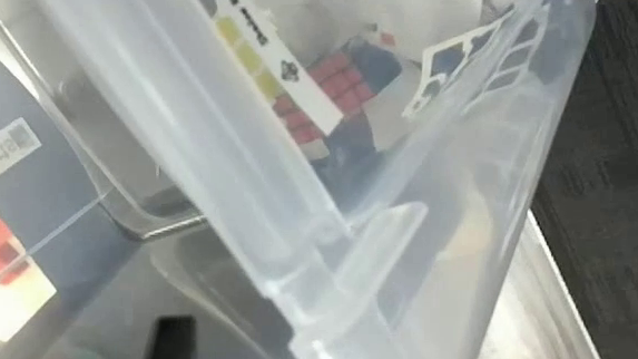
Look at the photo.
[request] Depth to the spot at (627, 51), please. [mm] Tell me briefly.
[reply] The spot at (627, 51) lies at roughly 1376 mm from the camera.
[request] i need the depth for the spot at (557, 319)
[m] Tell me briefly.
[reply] Seen from the camera, the spot at (557, 319) lies at a depth of 1.709 m.
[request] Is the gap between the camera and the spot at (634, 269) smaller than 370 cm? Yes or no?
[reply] Yes
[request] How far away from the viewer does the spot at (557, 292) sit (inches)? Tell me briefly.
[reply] The camera sees the spot at (557, 292) at a depth of 65.9 in.
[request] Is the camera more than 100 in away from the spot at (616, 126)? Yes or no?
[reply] No
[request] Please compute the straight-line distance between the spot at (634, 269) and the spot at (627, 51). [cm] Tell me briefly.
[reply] Straight-line distance, the spot at (634, 269) to the spot at (627, 51): 43.2 cm.
